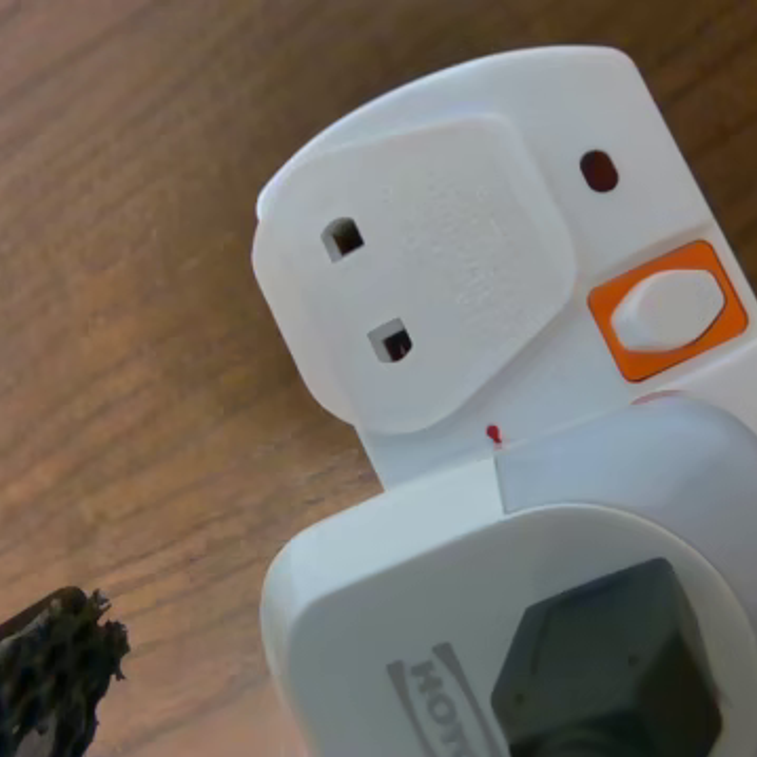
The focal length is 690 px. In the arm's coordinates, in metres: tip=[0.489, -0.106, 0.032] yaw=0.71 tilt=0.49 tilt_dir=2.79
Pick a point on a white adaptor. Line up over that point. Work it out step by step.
White adaptor: pixel (521, 319)
Where the gripper would land: (418, 626)
Gap right in the picture ≈ 0.012 m
Gap up in the picture ≈ 0.043 m
Picture right, in the arm's axes = (cos(yaw), sin(yaw)) = (cos(0.71), sin(0.71)) = (0.758, 0.652)
Picture up, in the arm's axes = (-sin(yaw), cos(yaw)) = (-0.652, 0.758)
Move = gap right · picture right + gap up · picture up = 0.012 · (0.758, 0.652) + 0.043 · (-0.652, 0.758) = (-0.019, 0.040) m
Goal = tip + move = (0.489, -0.106) + (-0.019, 0.040) = (0.470, -0.066) m
Distance to move = √((-0.019)² + 0.040²) = 0.044 m
Lined up already (within 0.02 m)? 0.044 ≥ 0.02, so no
